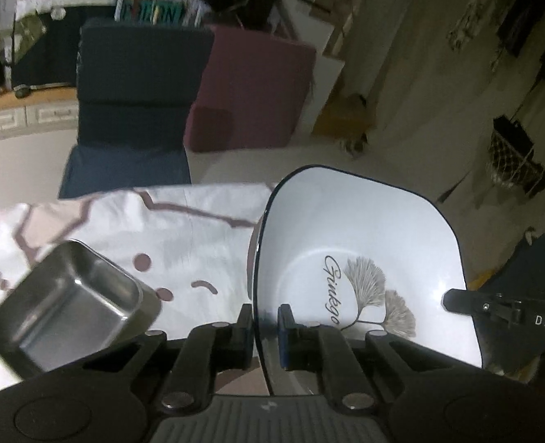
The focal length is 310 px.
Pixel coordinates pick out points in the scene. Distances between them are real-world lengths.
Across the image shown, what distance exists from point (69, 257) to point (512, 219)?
7.694 feet

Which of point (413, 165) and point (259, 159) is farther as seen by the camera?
point (413, 165)

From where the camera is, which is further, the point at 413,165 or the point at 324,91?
the point at 413,165

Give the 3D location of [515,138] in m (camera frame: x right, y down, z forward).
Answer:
(1.294, -0.470, 1.215)

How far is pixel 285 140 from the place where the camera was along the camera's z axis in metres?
2.148

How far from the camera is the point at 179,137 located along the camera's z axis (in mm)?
990

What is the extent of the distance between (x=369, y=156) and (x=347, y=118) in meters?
0.388

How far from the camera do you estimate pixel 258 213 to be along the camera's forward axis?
1.391 ft

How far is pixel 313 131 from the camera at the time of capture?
242.8 cm

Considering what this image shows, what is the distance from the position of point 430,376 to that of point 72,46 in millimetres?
1910

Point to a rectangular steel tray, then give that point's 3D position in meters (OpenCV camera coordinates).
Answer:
(72, 302), at (-0.196, 0.076, 0.247)

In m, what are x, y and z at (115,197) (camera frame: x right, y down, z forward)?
(-0.199, -0.032, 0.352)

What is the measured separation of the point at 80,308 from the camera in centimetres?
24.6

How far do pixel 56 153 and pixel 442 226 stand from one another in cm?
176.3

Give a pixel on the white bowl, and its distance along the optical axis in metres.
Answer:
[355, 252], 0.210 metres

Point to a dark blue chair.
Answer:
(137, 97)

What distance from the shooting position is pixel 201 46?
76.5cm

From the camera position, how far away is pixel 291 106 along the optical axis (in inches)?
77.16

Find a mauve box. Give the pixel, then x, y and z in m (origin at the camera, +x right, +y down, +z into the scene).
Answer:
(256, 92), at (-0.090, -0.769, 1.721)

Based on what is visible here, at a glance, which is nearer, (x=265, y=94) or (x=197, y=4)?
(x=197, y=4)

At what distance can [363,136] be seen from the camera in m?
2.759
